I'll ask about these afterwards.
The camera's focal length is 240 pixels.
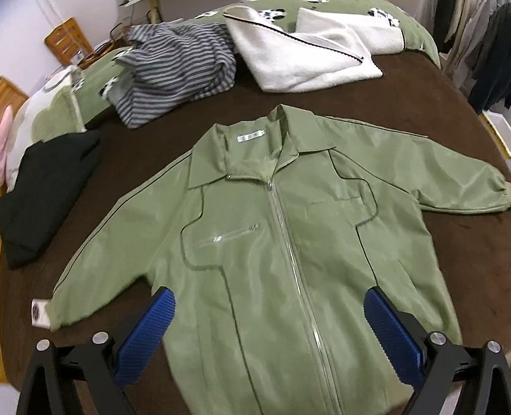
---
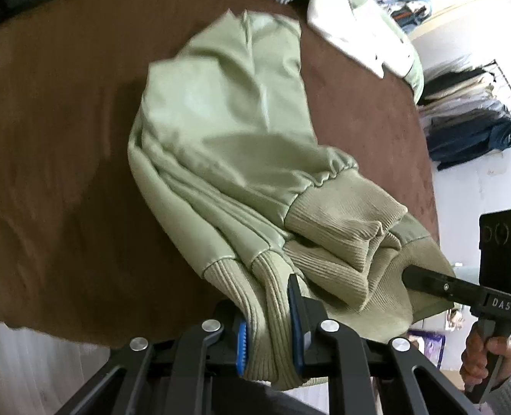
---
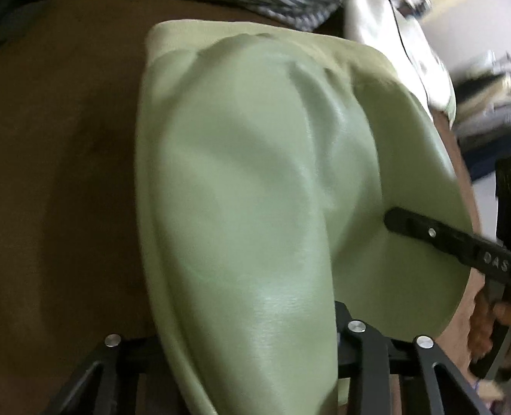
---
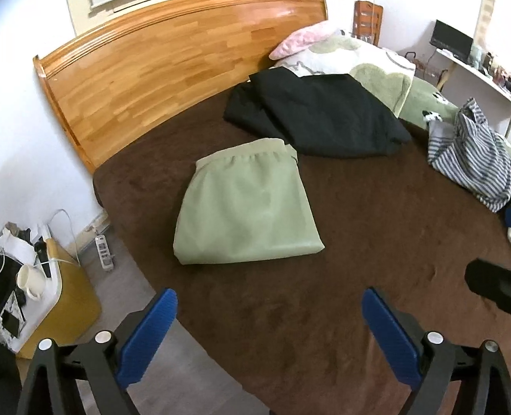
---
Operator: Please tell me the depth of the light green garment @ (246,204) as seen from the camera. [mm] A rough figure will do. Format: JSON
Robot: {"estimate_mm": 485}
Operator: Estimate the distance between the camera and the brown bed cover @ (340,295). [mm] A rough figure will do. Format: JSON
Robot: {"estimate_mm": 422}
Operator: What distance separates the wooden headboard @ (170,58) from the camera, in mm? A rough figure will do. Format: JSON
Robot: {"estimate_mm": 681}
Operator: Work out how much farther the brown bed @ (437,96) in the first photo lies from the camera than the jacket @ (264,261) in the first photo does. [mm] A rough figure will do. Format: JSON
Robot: {"estimate_mm": 111}
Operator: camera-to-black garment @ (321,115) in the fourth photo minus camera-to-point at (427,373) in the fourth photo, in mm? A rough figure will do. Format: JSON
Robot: {"estimate_mm": 626}
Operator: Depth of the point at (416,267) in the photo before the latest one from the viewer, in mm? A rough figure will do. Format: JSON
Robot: {"estimate_mm": 124}
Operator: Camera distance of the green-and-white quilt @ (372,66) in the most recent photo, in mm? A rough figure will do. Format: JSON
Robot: {"estimate_mm": 681}
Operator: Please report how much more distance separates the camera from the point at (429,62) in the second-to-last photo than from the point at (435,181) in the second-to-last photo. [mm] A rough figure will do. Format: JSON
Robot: {"estimate_mm": 310}
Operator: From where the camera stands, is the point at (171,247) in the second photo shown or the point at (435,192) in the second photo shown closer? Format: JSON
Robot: {"estimate": "point at (171,247) in the second photo shown"}
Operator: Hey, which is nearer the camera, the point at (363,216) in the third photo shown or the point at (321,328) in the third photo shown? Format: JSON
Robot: {"estimate": "point at (321,328) in the third photo shown"}
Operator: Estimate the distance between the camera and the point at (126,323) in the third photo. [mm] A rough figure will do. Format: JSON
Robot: {"estimate_mm": 115}
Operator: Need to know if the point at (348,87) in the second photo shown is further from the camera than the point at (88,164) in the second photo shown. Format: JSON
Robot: {"estimate": true}
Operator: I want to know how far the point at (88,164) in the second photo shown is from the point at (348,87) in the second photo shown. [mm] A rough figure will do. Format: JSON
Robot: {"estimate_mm": 625}
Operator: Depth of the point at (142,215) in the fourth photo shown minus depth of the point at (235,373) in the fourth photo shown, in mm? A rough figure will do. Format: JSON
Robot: {"estimate_mm": 211}
